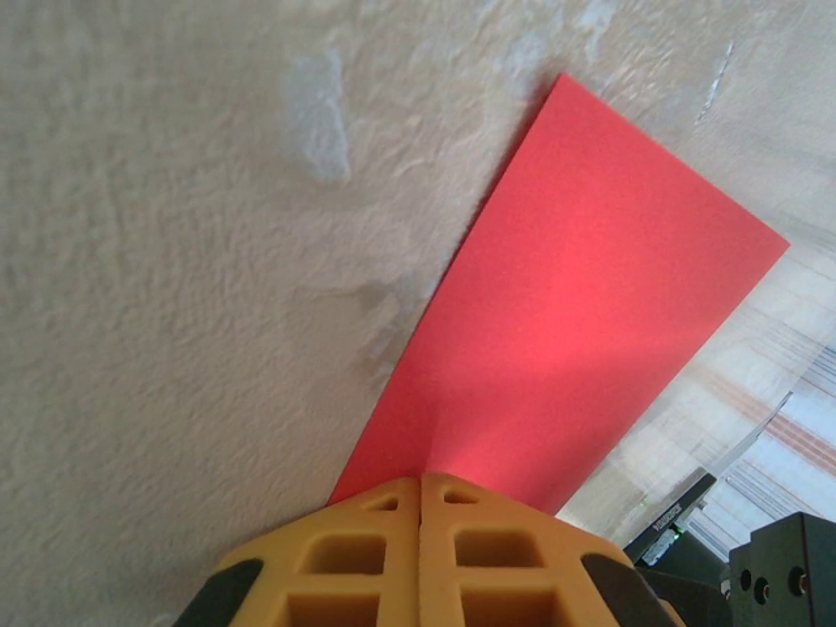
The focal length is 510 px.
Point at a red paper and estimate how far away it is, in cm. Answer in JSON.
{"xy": [602, 261], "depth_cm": 8.4}
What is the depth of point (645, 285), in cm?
9.7
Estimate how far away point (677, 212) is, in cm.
8.8
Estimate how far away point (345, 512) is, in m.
0.077
